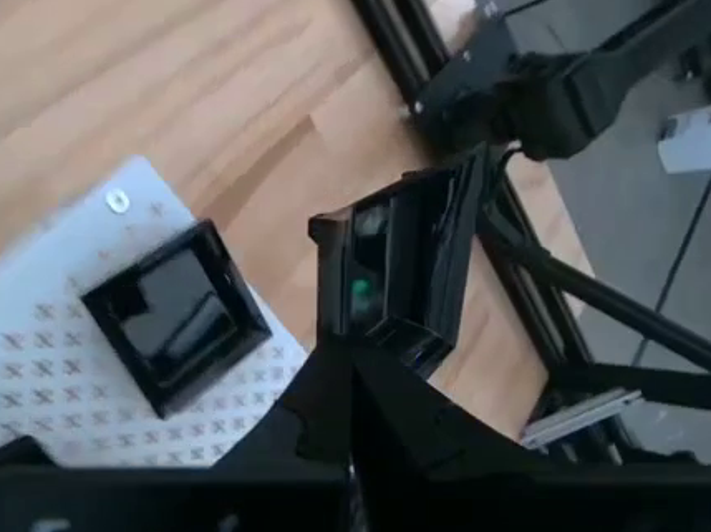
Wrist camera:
**Question:** I want to know how far the square black plate at (173,309) is from the camera. I need it in metres. Leave out the unit.
**Answer:** 0.228

**Question:** Is the breadth of the square black plate at (173,309) smaller than 0.028 metres?
**Answer:** no

